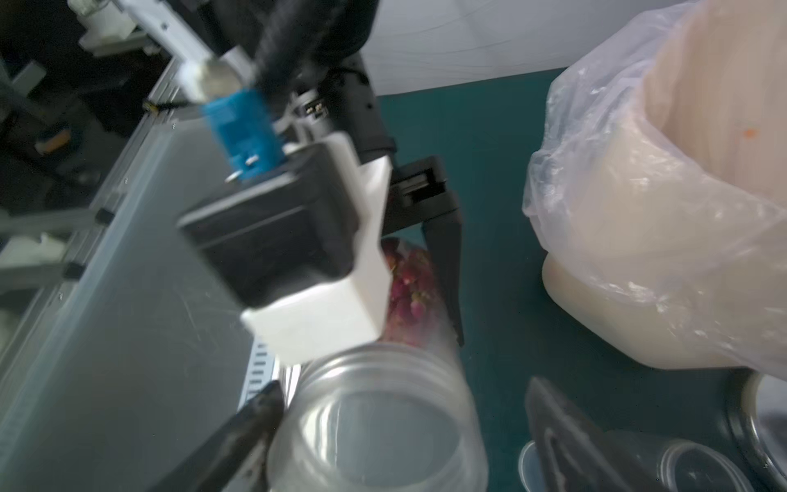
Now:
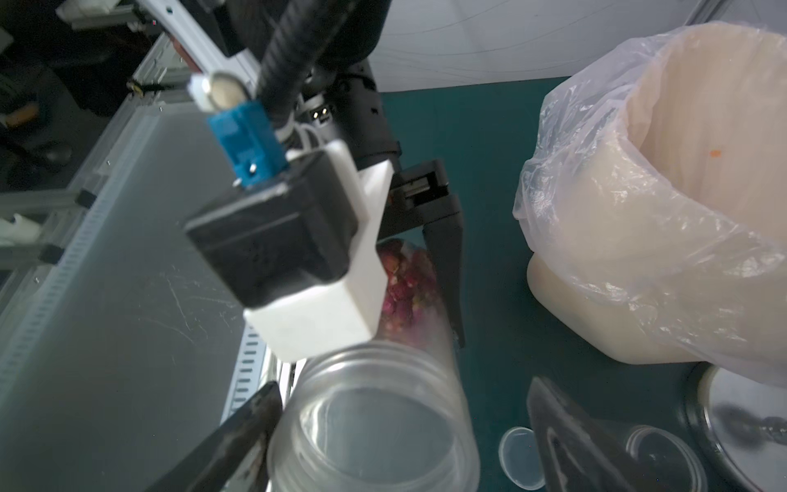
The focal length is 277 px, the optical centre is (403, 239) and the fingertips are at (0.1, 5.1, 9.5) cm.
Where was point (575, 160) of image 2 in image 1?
[587, 148]
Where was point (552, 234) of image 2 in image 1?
[566, 230]
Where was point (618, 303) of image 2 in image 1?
[644, 304]
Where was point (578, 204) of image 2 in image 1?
[593, 196]
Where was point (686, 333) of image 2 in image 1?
[726, 337]
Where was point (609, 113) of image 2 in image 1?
[623, 93]
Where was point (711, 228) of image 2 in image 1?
[752, 215]
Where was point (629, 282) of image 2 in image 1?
[656, 280]
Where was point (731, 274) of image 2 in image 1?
[778, 268]
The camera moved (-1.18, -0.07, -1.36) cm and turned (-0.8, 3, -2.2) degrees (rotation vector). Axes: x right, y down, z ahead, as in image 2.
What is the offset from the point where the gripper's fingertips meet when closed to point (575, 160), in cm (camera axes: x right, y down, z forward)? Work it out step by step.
In image 1: (587, 148)
Lens distortion: small
Corrected for the turn = (587, 148) rotated by (0.8, -3, 2.2) degrees = (571, 153)
Shift in y = 153 - 160 = -7 px, too small to triangulate
Estimated depth ~ 20.8 cm
Right of the camera ~ 13.0 cm
Down from the camera ~ -5.5 cm
From the fingertips = (right, down, depth) - fingertips = (13.0, -5.5, 20.8) - (0.1, 5.1, 9.5) = (12.9, -10.6, 11.3) cm
Is that point where the fingertips would close? no
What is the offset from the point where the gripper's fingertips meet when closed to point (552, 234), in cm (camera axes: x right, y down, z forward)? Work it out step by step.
In image 1: (566, 230)
Lens distortion: small
Corrected for the turn = (566, 230) rotated by (0.8, -3, 2.2) degrees = (547, 232)
Shift in x = 547 - 552 = -5 px, too small to triangulate
Estimated depth ~ 23.4 cm
Right of the camera = (x - centre x) * depth / focal length = (552 - 403) * 23.4 / 277 = 12.6 cm
Down from the camera = (y - centre y) * depth / focal length = (234 - 239) * 23.4 / 277 = -0.4 cm
From the fingertips = (right, down, depth) - fingertips = (12.6, -0.4, 23.4) - (0.1, 5.1, 9.5) = (12.5, -5.5, 13.9) cm
Is that point where the fingertips would close? no
